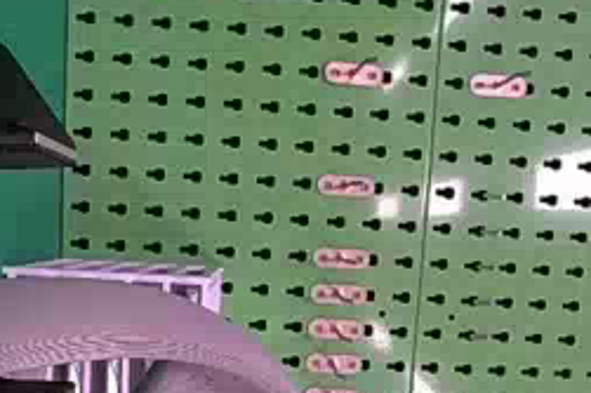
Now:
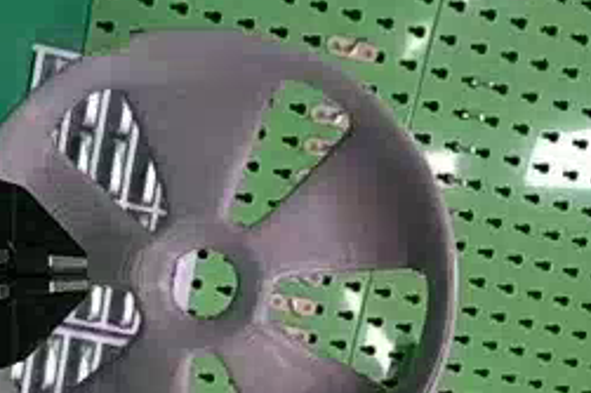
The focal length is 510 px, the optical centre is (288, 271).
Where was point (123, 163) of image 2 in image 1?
[118, 377]
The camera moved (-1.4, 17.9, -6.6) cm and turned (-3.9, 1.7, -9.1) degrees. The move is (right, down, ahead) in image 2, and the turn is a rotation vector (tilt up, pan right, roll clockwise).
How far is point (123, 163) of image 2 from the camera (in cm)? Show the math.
In image 1: (118, 377)
Lens distortion: small
With the camera's turn undone = (118, 377) rotated by (3.9, -1.7, 9.1) degrees = (91, 313)
Parallax in y = 313 − 163 = 150 px
Pixels from centre = 313 − 271 = 42 px
Depth = (focal length × move down − pixels from centre × move ahead) / parallax = (510 × 17.9 − 42 × (-6.6)) / 150 = (9129 − (-277.2)) / 150 = 9406.2 / 150 = 62.7 cm
